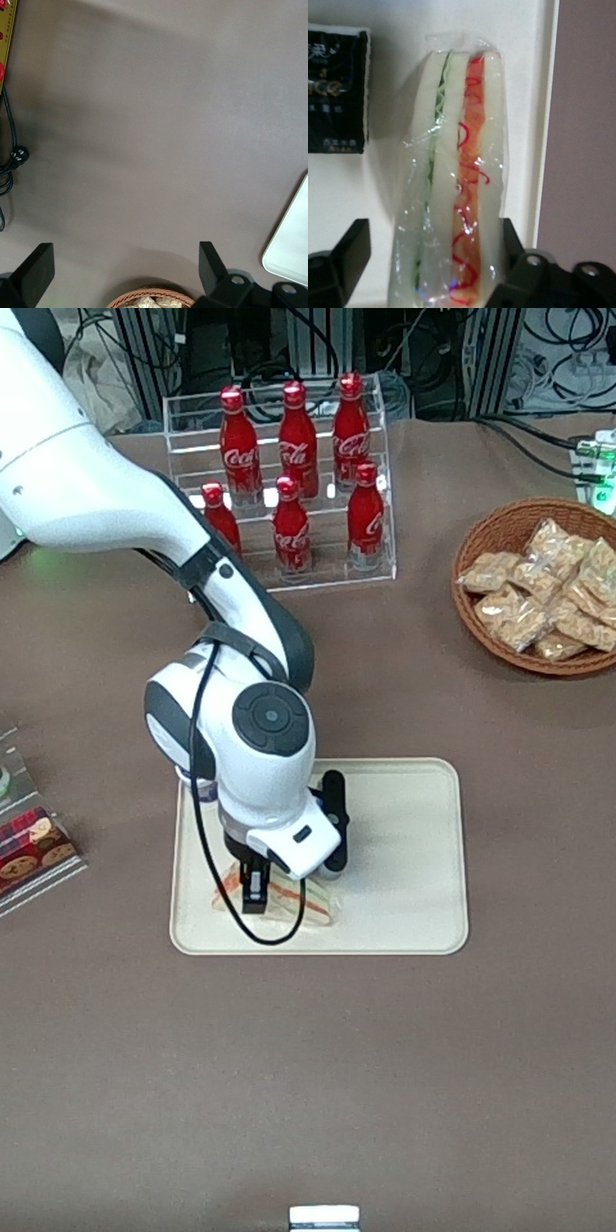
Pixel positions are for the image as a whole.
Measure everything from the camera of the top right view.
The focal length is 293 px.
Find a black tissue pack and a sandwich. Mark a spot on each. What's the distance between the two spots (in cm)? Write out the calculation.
Black tissue pack: at (315, 89), depth ≈ 15.8 cm
Sandwich: at (454, 187), depth ≈ 13.5 cm
Gap in the image plane ≈ 9.0 cm
Depth gap = 15.8 − 13.5 = 2.3 cm
Distance = √(gap in the image plane² + depth gap²) = √(9.0² + 2.3²) = 9.3 cm
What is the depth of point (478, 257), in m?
0.128
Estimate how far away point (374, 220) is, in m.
0.216
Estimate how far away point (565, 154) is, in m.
0.230
